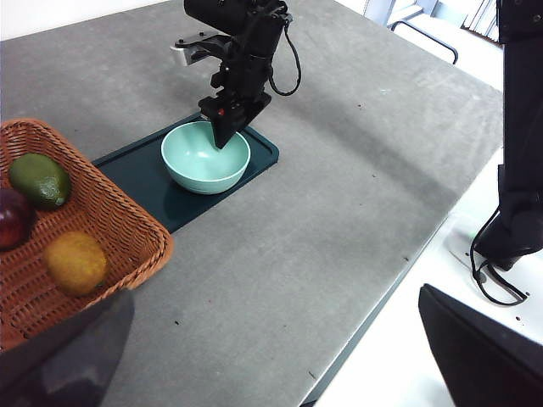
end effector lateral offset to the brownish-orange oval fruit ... 8.1 inches to the left
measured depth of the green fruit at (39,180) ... 17.5 inches
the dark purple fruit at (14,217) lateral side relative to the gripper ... Left
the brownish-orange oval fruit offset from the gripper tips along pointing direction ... 9.5 inches
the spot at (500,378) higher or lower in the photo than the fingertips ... Lower
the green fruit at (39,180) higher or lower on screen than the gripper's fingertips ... Higher
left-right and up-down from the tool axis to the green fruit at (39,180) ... 10.8 inches to the left / 2.3 inches down
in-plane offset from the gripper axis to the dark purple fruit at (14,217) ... 11.1 inches to the left / 3.4 inches down
